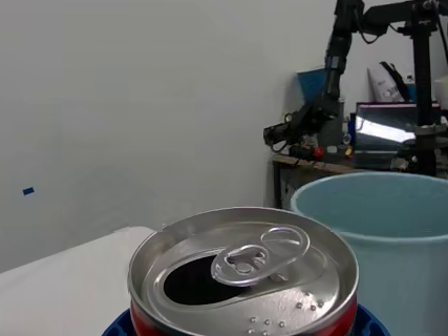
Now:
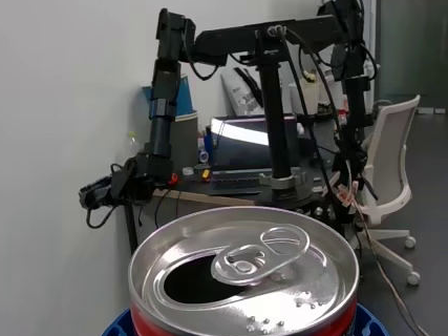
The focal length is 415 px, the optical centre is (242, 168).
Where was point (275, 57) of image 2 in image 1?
[427, 26]
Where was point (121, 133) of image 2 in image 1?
[276, 112]
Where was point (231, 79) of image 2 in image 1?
[377, 73]
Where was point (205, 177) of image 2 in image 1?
[347, 155]
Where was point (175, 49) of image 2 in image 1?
[348, 22]
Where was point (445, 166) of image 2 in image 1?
out of view
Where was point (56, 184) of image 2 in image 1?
[224, 147]
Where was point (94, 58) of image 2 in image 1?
[262, 46]
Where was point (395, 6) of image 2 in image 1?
out of view
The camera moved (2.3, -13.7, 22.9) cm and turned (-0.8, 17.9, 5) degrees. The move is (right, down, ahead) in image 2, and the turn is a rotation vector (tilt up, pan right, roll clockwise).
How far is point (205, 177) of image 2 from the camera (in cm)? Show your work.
Match in image 1: (347, 155)
Lens distortion: small
Corrected for the turn = (347, 155) rotated by (0.8, -17.9, -5) degrees = (214, 146)
Shift in y = 146 - 177 = -31 px
Pixels from centre = 146 - 168 = -22 px
Depth = (focal length · move down - pixels from centre · move ahead) / shift = (415 · (-13.7) - (-22) · 22.9) / (-31) = (-5685.5 - (-503.8)) / (-31) = -5181.7 / (-31) = 167.2 cm
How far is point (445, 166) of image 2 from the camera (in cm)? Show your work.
Match in image 1: out of view, so can't triangulate
Depth by eye ≈ 395.5 cm
